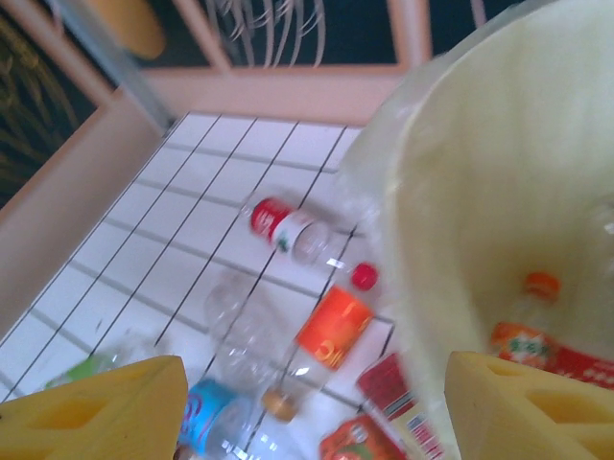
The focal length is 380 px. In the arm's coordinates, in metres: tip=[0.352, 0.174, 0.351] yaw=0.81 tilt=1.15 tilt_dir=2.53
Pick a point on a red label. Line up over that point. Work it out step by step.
Red label: at (271, 211)
Spot straight below the gripper: below the picture
Offset right in the picture ≈ -0.137 m
Offset up in the picture ≈ 0.310 m
Picture right, in the arm's axes = (cos(yaw), sin(yaw)) = (cos(0.81), sin(0.81)) = (0.689, 0.724)
Picture up, in the arm's axes = (-sin(yaw), cos(yaw)) = (-0.724, 0.689)
Move = offset right * picture right + offset up * picture up = -0.137 * (0.689, 0.724) + 0.310 * (-0.724, 0.689) = (-0.319, 0.114) m
New position = tip + move = (0.352, 0.174) + (-0.319, 0.114) = (0.033, 0.288) m
Distance to move = sqrt((-0.319)^2 + 0.114^2) = 0.339 m
Lined up to begin with (within 0.02 m)? 0.339 >= 0.02, so no
